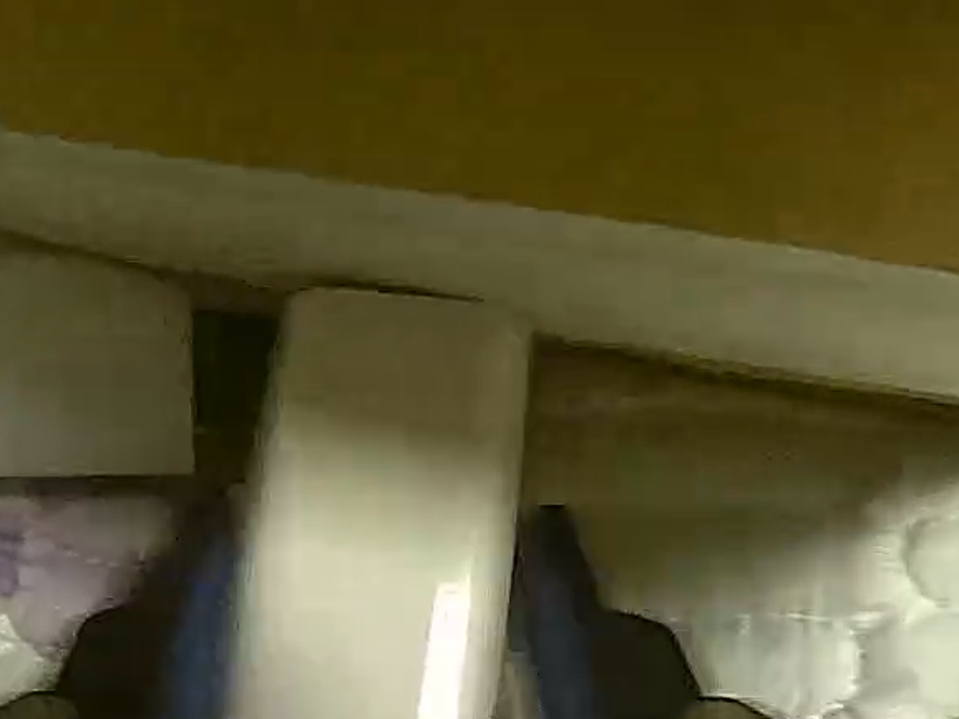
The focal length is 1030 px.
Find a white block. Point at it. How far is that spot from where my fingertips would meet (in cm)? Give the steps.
Where the fingertips would meet: at (384, 547), depth: about 12.9 cm
White block: at (379, 575), depth: about 9.9 cm
Ahead = object depth - fingertip depth = 9.9 - 12.9 = -3.0 cm
Right of the fingertips: about -0.1 cm
Down from the fingertips: about -0.6 cm
Total distance = sqrt(ahead^2 + right^2 + down^2) = sqrt((-3.0)^2 + (-0.1)^2 + (-0.6)^2) = 3.1 cm
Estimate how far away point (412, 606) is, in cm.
9.7
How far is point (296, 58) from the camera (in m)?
0.073
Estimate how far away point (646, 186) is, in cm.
7.8
